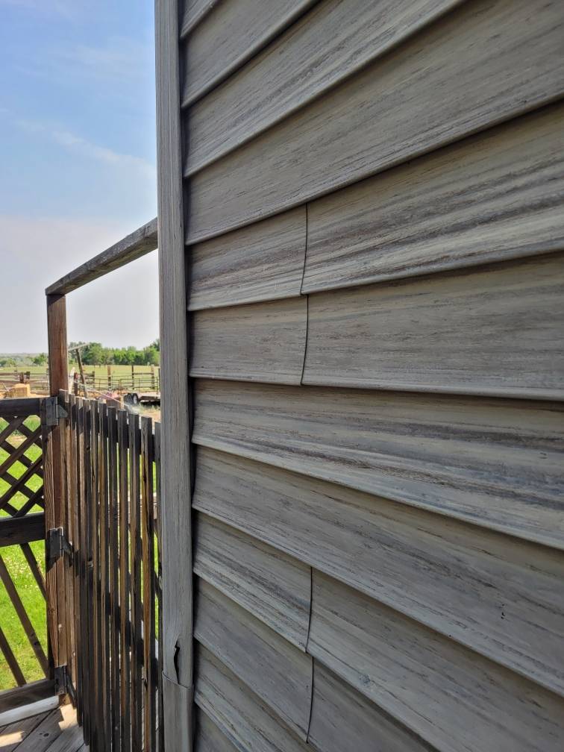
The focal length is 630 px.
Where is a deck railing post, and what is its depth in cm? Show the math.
Pixel: (57, 481)
Opposite edges: (57, 295), (57, 665)
Span in pixels = 665 - 295 = 370 px
True span: about 185.0 cm
Depth = focal length * true span / span in pixels = 630 * 185.0 / 370 = 315.0 cm
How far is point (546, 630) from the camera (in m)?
2.298
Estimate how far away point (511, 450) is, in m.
2.311
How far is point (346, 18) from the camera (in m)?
2.375
